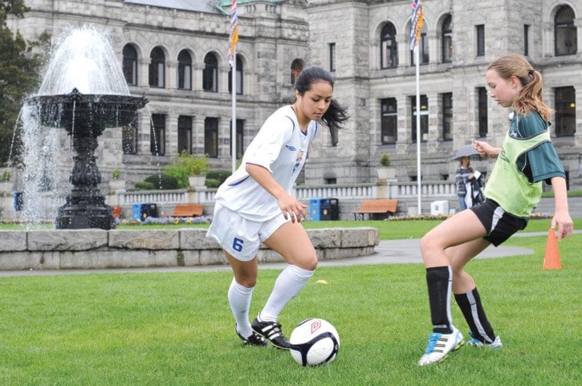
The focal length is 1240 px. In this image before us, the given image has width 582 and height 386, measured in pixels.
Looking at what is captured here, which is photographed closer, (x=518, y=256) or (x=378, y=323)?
(x=378, y=323)

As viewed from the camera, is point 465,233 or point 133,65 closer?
point 465,233

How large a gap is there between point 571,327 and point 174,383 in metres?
3.65

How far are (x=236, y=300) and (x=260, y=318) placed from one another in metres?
0.23

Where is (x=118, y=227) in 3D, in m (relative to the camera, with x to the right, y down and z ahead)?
(-5.40, 1.08, 38.91)

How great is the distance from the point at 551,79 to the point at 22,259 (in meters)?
46.1

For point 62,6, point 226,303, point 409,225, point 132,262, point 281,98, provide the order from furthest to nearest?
point 281,98
point 62,6
point 409,225
point 132,262
point 226,303

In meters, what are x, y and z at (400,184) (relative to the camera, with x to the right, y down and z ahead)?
(4.45, -0.36, 50.69)

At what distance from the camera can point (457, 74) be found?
6175cm

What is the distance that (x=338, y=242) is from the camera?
767 inches

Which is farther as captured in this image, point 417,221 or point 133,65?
point 133,65

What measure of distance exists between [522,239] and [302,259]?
1730 centimetres

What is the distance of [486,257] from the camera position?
19.5 metres

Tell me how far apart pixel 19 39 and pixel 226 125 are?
25050mm

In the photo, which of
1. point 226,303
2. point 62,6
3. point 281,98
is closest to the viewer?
point 226,303

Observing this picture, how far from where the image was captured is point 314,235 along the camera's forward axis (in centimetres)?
1909

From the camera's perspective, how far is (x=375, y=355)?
8.73 meters

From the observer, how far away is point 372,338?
31.9 feet

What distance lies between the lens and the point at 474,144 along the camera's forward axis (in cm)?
895

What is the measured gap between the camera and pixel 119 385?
7.91 metres

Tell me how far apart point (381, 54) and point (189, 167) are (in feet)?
40.3

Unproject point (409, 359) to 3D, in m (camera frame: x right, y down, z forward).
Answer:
(0.82, 1.15, 8.54)

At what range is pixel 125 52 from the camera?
73.4m
